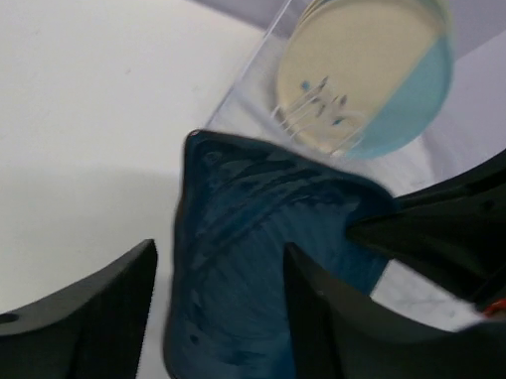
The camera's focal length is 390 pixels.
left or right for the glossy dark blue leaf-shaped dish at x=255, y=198 Right.
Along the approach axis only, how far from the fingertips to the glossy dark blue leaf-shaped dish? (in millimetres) Around 41 mm.
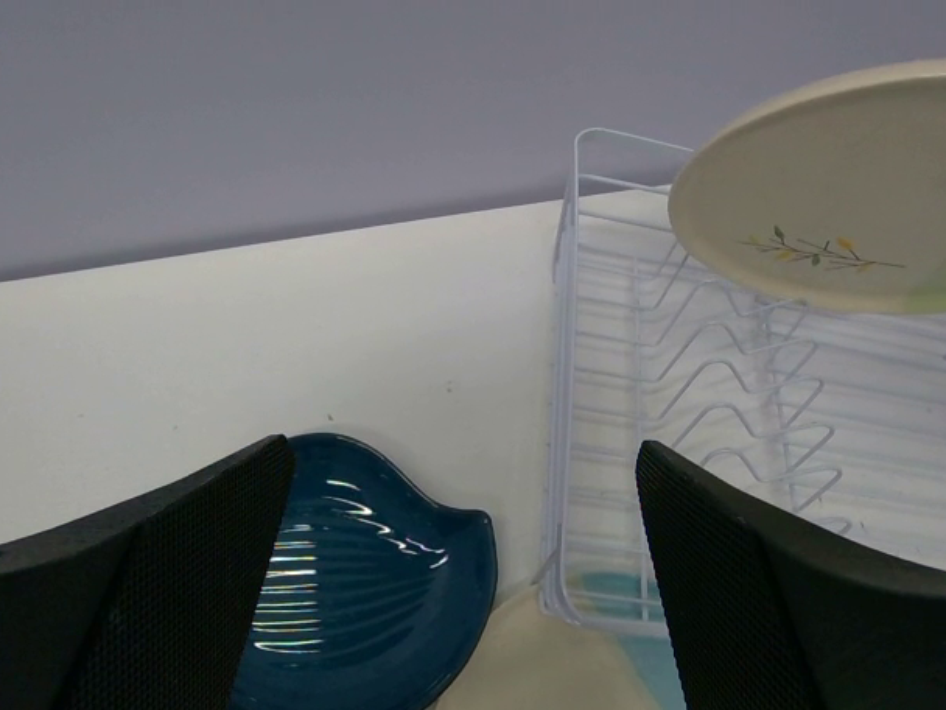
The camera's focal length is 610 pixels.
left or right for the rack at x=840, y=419 Right.
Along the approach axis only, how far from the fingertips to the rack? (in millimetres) Around 192 mm.
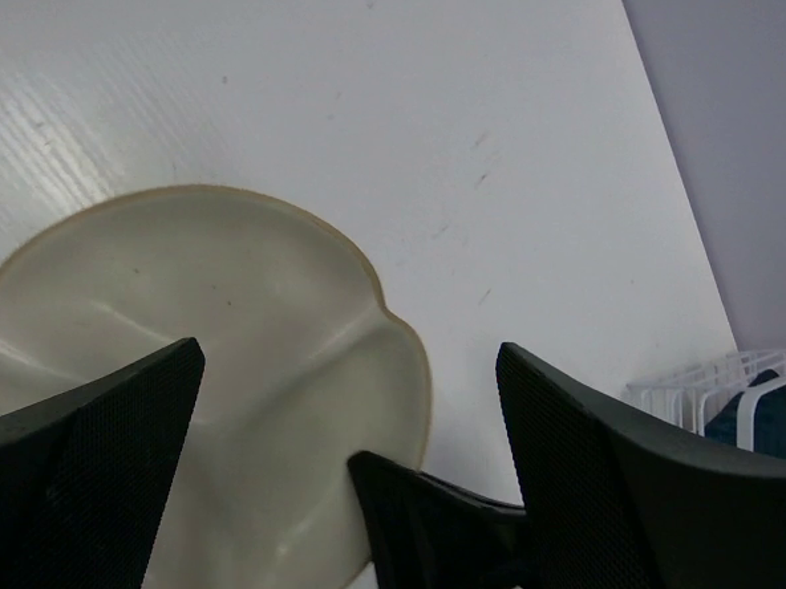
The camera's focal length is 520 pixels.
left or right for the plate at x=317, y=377 Left.
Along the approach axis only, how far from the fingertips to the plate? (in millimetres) Around 59 mm.
